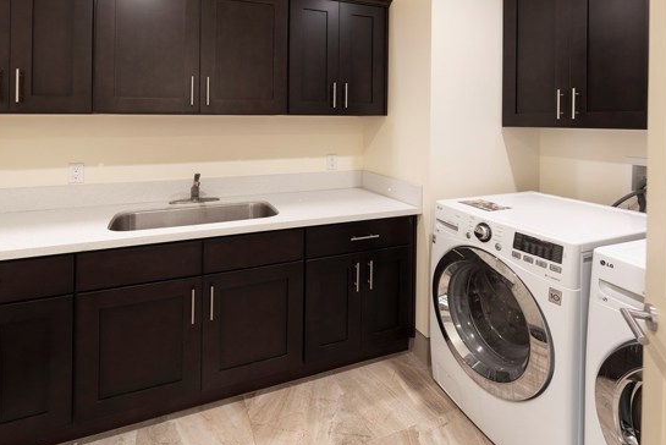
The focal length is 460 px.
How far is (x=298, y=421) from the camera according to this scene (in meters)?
2.17

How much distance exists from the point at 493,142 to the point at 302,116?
122 cm

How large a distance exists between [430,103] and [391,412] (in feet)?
5.25

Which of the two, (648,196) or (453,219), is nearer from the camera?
(648,196)

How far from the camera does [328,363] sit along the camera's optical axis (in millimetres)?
2511

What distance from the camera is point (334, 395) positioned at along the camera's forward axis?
2.37 meters

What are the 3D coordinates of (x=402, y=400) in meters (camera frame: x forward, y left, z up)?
(2.32, -0.35, -0.90)

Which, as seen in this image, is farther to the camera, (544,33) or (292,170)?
(292,170)

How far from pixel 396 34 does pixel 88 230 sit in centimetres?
201

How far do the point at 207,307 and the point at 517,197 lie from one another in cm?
169

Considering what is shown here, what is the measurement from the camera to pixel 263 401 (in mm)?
2324

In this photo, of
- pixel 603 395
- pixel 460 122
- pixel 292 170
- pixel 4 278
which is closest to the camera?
pixel 603 395

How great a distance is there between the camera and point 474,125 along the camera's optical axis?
2.57 m

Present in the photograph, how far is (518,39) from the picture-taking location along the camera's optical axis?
96.9 inches

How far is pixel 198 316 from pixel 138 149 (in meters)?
1.10

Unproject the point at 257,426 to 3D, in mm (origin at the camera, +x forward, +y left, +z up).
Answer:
(2138, 349, -941)

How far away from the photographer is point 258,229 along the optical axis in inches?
86.6

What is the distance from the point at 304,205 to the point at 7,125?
155 cm

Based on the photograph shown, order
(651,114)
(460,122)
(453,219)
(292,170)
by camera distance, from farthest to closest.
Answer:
1. (292,170)
2. (460,122)
3. (453,219)
4. (651,114)

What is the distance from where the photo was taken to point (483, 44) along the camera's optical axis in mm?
2537

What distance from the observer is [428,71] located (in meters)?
2.45

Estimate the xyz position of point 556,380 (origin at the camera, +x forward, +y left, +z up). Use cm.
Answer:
(161, -80, -56)

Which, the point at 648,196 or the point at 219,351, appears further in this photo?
the point at 219,351
